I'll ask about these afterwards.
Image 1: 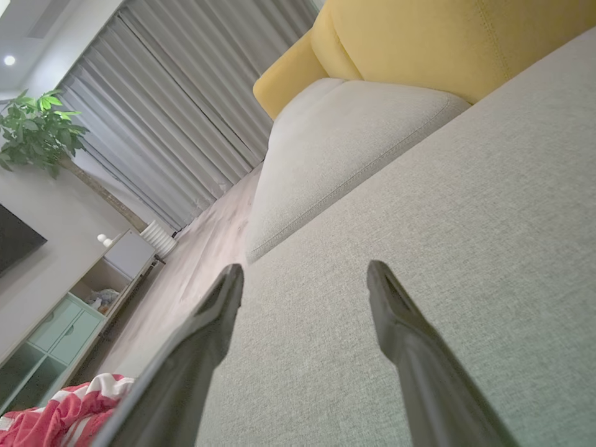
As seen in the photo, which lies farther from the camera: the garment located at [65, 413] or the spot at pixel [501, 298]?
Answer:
the garment located at [65, 413]
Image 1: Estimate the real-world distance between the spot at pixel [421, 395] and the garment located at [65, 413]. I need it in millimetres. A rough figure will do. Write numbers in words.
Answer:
four hundred seventy-eight millimetres
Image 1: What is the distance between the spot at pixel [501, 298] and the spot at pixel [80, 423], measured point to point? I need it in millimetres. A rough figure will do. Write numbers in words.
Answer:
four hundred seventy-seven millimetres
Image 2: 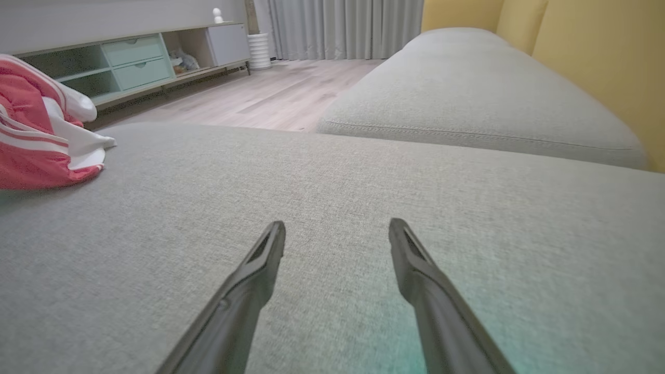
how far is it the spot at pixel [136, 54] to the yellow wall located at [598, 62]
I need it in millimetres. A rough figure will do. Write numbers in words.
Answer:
two thousand four hundred forty-six millimetres
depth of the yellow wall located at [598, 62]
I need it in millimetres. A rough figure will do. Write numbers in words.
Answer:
five hundred seventy-three millimetres
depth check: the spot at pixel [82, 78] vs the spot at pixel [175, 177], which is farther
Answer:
the spot at pixel [82, 78]
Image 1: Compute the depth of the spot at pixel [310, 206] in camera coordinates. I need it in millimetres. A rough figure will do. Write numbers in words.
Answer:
six hundred forty-four millimetres
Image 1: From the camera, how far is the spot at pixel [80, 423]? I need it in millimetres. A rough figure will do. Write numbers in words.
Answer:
three hundred fifty-six millimetres
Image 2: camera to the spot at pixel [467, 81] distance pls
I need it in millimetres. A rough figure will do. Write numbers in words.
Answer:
five hundred fifty millimetres
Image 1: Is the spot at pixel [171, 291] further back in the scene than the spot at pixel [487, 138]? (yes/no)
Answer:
yes
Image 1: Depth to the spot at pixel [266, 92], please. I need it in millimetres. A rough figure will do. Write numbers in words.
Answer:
two thousand seven hundred seventy-two millimetres
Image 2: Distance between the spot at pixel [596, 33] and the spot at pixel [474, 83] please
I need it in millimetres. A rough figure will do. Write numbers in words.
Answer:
four hundred ten millimetres
